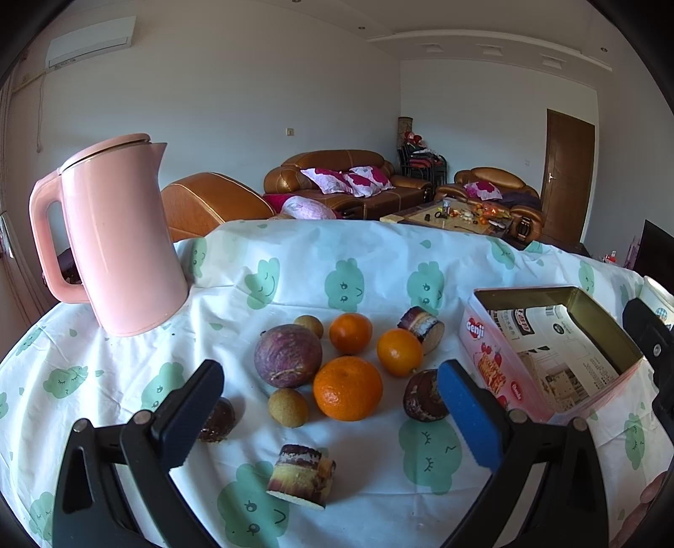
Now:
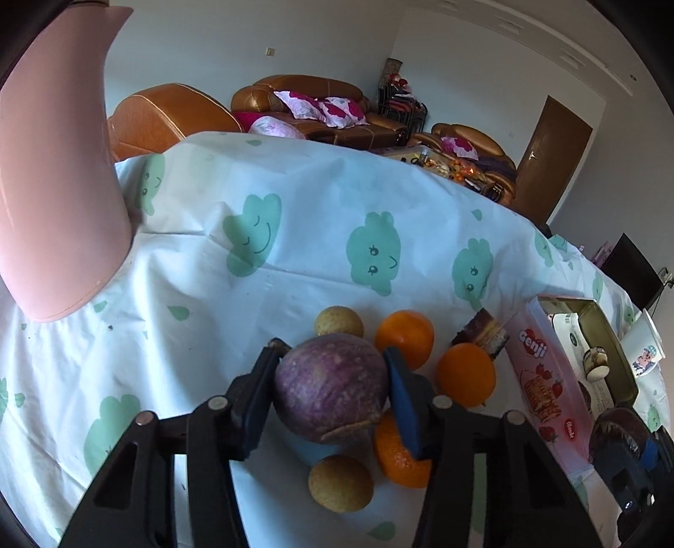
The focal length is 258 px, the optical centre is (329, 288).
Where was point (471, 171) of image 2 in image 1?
[493, 211]
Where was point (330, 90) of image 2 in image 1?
[352, 161]
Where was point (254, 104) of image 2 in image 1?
[284, 185]
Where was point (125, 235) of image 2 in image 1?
[183, 289]
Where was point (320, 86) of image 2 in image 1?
[342, 158]
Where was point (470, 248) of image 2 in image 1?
[420, 270]
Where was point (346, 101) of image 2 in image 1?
[369, 169]
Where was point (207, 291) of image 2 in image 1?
[234, 316]
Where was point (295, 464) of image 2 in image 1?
[267, 400]
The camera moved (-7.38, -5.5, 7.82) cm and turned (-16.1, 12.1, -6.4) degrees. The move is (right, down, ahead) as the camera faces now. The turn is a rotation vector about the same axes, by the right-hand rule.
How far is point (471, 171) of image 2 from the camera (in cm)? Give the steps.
Same point in image 1: (493, 211)
Lens distortion: too large to triangulate
Depth by eye ≈ 170.5 cm
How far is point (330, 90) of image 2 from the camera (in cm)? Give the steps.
Same point in image 1: (352, 161)
Lens distortion: too large to triangulate
Depth by eye ≈ 231.9 cm
